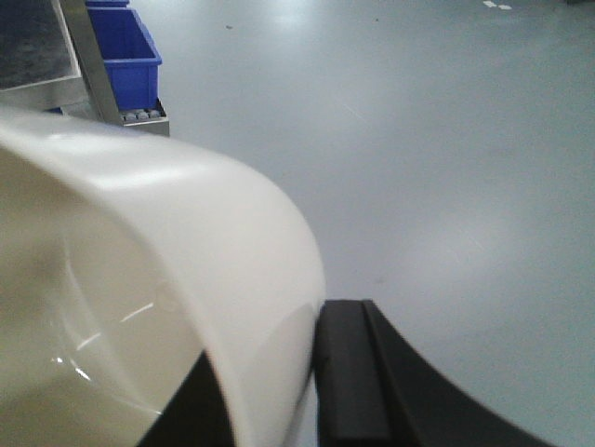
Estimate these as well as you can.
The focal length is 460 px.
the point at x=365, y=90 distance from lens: 185.1 cm
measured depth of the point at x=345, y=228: 140.1 cm
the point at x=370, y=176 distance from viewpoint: 154.2 cm
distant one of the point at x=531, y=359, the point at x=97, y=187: the point at x=531, y=359
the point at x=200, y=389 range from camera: 8.5 cm
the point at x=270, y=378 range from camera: 9.5 cm
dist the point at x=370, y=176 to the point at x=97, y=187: 148.5 cm
